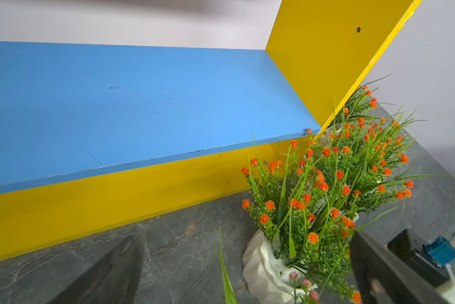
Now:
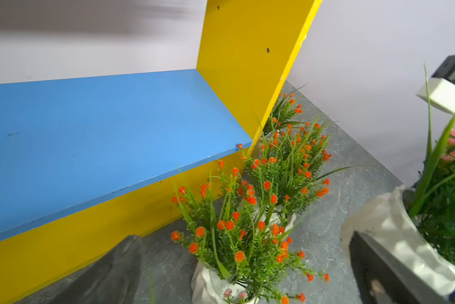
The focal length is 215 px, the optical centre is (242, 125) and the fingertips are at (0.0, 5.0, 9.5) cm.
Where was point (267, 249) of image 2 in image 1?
[337, 239]
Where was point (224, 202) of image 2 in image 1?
[298, 181]
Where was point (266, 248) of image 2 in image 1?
[335, 238]
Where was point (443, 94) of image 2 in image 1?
out of view
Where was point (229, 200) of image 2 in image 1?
[302, 180]
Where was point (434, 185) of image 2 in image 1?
out of view
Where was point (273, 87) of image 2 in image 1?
[358, 71]
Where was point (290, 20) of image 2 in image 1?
out of view
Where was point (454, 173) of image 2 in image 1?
out of view
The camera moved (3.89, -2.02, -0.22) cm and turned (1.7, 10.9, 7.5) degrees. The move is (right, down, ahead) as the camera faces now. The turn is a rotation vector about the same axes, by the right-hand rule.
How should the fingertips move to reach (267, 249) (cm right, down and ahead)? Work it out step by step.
Match in image 1: (337, 239)
Lens distortion: small
Without the rotation = (337, 239) rotated by (-1.7, -10.9, -7.5) degrees = (306, 229)
Parallax in x = 306 - 267 = 39 px
Pixels from centre = 306 - 242 = 64 px
Depth = (focal length · move right - pixels from centre · move ahead) / parallax = (215 · 3.89 - 64 · (-0.22)) / 39 = (836.35 - (-14.08)) / 39 = 850.43 / 39 = 21.8 cm
Right of the camera ≈ 2.6 cm
Down from the camera ≈ 11.7 cm
From the fingertips = (right, down, depth) - fingertips = (2.6, 11.7, 21.8) - (0.0, 5.0, 9.5) = (2.6, 6.7, 12.3) cm
If I closed now, would that point be between the fingertips? no
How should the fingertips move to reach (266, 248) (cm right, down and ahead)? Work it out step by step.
Match in image 1: (335, 238)
Lens distortion: small
Without the rotation = (335, 238) rotated by (-1.7, -10.9, -7.5) degrees = (304, 228)
Parallax in x = 304 - 266 = 38 px
Pixels from centre = 304 - 242 = 62 px
Depth = (focal length · move right - pixels from centre · move ahead) / parallax = (215 · 3.89 - 62 · (-0.22)) / 38 = (836.35 - (-13.64)) / 38 = 849.99 / 38 = 22.4 cm
Right of the camera ≈ 2.5 cm
Down from the camera ≈ 12.0 cm
From the fingertips = (right, down, depth) - fingertips = (2.5, 12.0, 22.4) - (0.0, 5.0, 9.5) = (2.5, 7.0, 12.9) cm
If I closed now, would that point be between the fingertips? no
